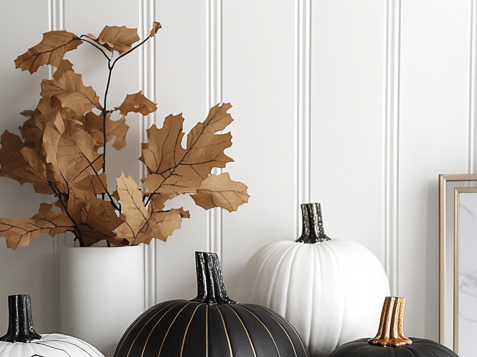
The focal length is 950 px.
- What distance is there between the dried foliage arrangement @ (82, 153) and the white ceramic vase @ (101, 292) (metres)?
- 0.188 m.
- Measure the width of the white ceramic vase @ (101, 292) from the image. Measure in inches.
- 4.5 in.
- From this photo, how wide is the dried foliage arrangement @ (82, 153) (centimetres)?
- 33.8 cm.
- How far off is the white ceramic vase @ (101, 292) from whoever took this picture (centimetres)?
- 127.8 cm.
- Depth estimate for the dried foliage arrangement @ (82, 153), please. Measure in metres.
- 1.264 m.
